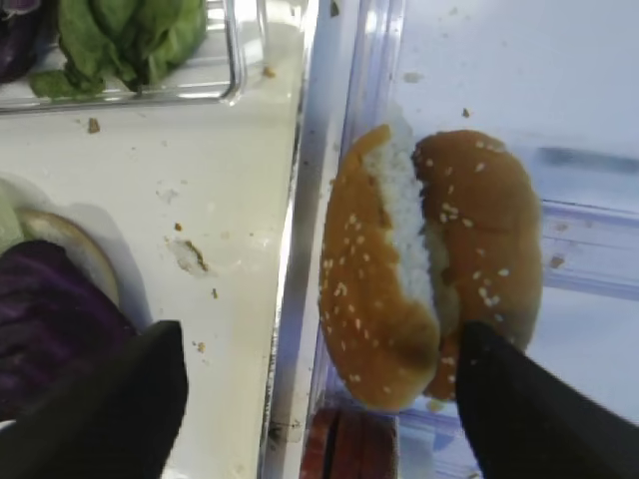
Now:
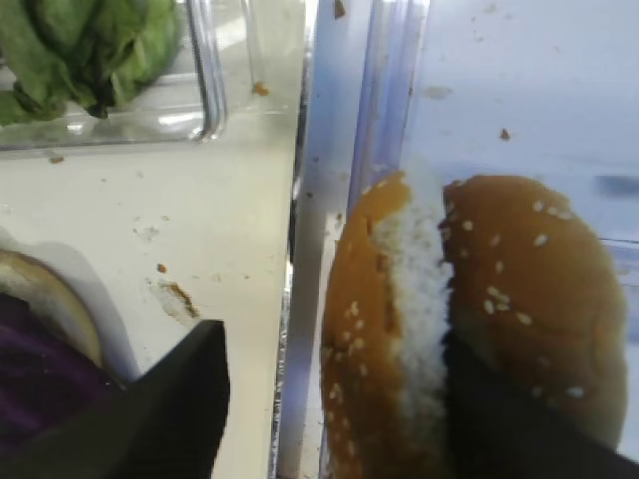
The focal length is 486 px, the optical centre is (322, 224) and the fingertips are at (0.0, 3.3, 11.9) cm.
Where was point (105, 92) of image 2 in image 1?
[142, 70]
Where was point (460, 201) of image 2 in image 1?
[424, 147]
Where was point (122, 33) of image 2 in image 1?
[159, 23]
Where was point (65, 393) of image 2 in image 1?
[91, 329]
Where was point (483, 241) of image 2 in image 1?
[440, 172]
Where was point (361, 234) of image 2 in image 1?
[353, 166]
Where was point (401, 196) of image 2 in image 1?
[383, 135]
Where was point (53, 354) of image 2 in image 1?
[84, 294]
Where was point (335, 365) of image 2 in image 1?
[338, 268]
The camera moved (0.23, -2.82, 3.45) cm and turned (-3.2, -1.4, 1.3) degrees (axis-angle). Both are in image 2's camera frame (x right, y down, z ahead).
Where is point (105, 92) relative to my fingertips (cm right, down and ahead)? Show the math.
In image 1: (142, 70)
Lens distortion: small
With the camera's turn undone = (142, 70) rotated by (3.2, 1.4, -1.3) degrees = (148, 45)
Shift in y = 45 - 92 = -47 px
Pixels from centre = 45 - 224 = -179 px
Depth = (focal length · move down - pixels from centre · move ahead) / shift = (486 · (-2.82) - (-179) · 3.45) / (-47) = (-1370.52 - (-617.55)) / (-47) = -752.97 / (-47) = 16.0 cm
Right of the camera = (x - centre x) · depth / focal length = (105 - 322) · 16.0 / 486 = -7.1 cm
Down from the camera = (y - centre y) · depth / focal length = (92 - 224) · 16.0 / 486 = -4.3 cm
Offset = (right, down, depth) - fingertips = (-7.1, -4.3, 16.0) - (0.0, 3.3, 11.9) = (-7.1, -7.6, 4.1) cm
Between the fingers? no
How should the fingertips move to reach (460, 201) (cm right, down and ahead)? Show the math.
In image 1: (424, 147)
Lens distortion: small
With the camera's turn undone = (424, 147) rotated by (3.2, 1.4, -1.3) degrees = (436, 116)
Shift in y = 116 - 201 = -85 px
Pixels from centre = 116 - 224 = -108 px
Depth = (focal length · move down - pixels from centre · move ahead) / shift = (486 · (-2.82) - (-108) · 3.45) / (-85) = (-1370.52 - (-372.6)) / (-85) = -997.92 / (-85) = 11.7 cm
Right of the camera = (x - centre x) · depth / focal length = (460 - 322) · 11.7 / 486 = 3.3 cm
Down from the camera = (y - centre y) · depth / focal length = (201 - 224) · 11.7 / 486 = -0.6 cm
Offset = (right, down, depth) - fingertips = (3.3, -0.6, 11.7) - (0.0, 3.3, 11.9) = (3.3, -3.9, -0.2) cm
Between the fingers? no
